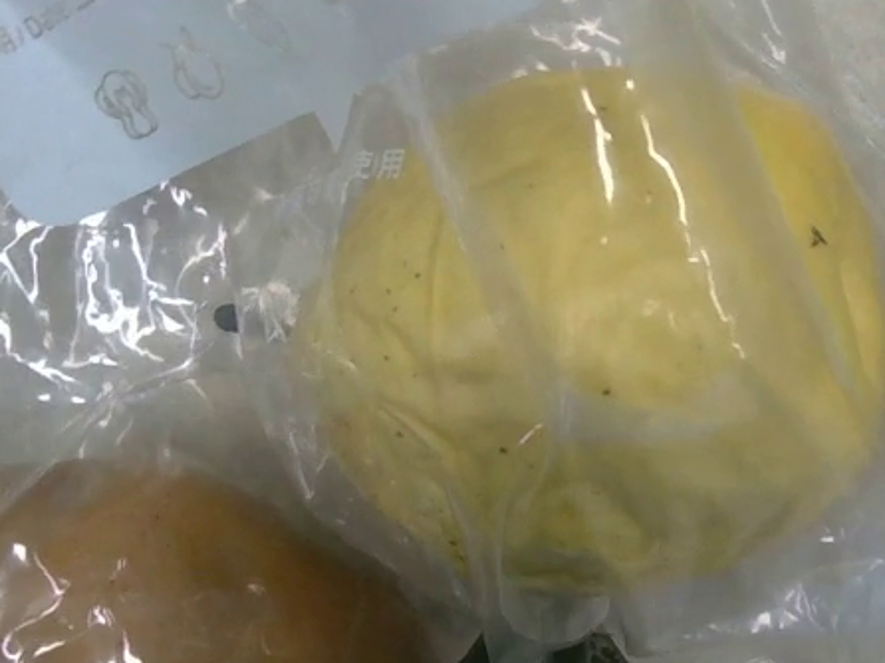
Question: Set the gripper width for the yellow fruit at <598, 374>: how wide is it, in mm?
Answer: 75 millimetres

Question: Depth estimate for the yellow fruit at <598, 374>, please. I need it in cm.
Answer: I'd say 10.1 centimetres.

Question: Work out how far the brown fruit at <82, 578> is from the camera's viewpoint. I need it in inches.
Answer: 4.3 inches, roughly.

